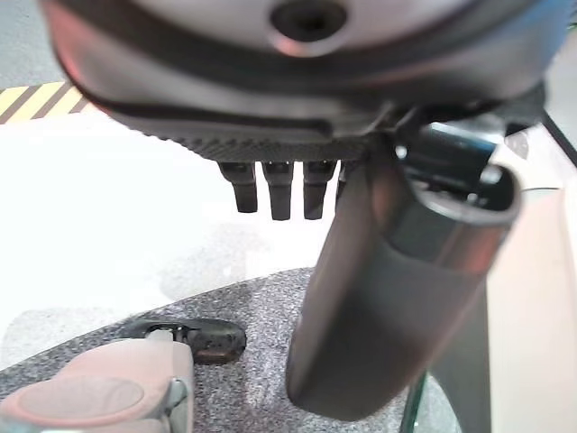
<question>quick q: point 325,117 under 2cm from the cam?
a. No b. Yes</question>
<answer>a. No</answer>
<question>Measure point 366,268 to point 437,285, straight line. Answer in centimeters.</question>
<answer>1.8cm</answer>
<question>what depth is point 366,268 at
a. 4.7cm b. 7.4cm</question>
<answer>b. 7.4cm</answer>
